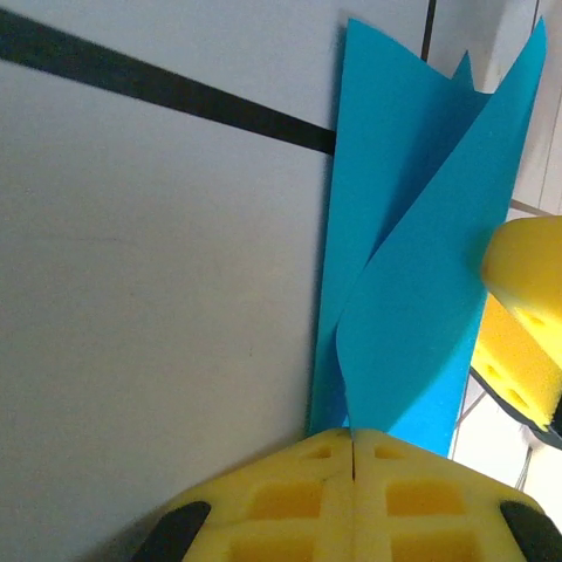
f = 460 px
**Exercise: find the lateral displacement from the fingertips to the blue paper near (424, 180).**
right by 1.8 cm

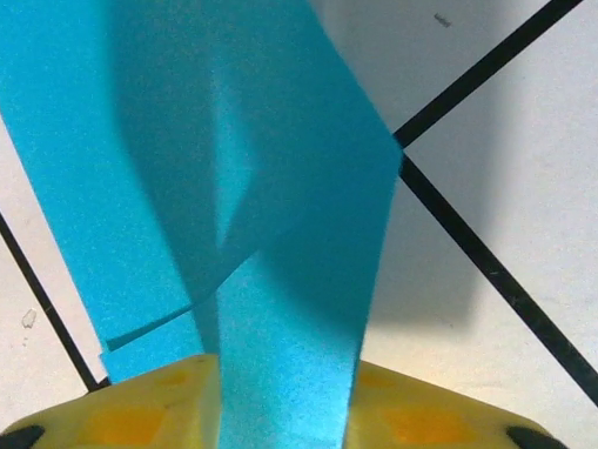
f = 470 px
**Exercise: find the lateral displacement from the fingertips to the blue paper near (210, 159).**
left by 1.4 cm

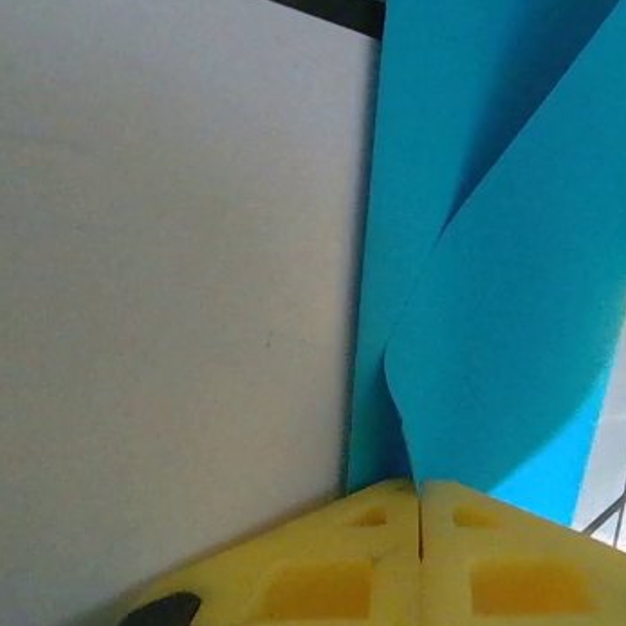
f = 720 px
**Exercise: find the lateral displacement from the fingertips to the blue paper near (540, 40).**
right by 1.8 cm

